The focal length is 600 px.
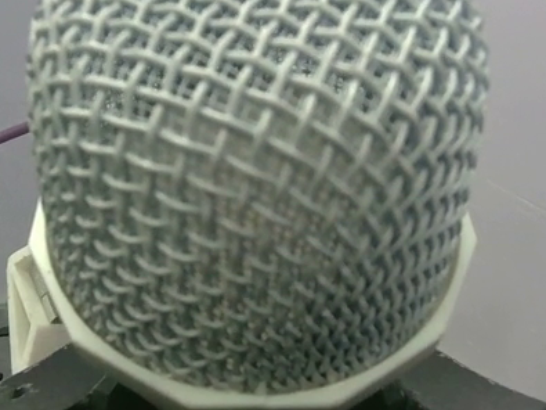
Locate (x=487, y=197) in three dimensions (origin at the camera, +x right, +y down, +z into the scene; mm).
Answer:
(250, -9, 703)

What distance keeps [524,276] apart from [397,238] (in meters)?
0.663

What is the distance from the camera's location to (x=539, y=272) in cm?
65.1

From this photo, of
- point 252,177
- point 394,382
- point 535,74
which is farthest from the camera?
point 535,74

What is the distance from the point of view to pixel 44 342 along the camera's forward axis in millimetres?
185

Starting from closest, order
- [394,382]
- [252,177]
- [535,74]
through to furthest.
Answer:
[252,177], [394,382], [535,74]

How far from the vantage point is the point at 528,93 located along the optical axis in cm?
65.8

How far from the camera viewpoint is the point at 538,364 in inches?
25.70

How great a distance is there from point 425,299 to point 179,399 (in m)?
0.031

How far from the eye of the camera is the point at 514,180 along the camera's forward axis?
0.674m

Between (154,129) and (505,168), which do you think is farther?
(505,168)

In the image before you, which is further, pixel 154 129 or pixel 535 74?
pixel 535 74

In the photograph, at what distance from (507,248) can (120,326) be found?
679 millimetres

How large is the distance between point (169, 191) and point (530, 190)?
2.188ft

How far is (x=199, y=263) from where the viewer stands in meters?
0.062

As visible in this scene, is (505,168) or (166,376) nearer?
(166,376)

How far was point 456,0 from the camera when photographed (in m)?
0.063

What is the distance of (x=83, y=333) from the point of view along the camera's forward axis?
72 millimetres

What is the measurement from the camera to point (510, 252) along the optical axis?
0.679 meters

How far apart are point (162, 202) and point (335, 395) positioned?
0.103 feet

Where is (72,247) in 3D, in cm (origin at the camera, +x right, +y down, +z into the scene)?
(-2.3, 0.5, 6.8)

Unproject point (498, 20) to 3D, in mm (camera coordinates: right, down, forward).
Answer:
(255, -209, 684)

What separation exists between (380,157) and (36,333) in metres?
0.157
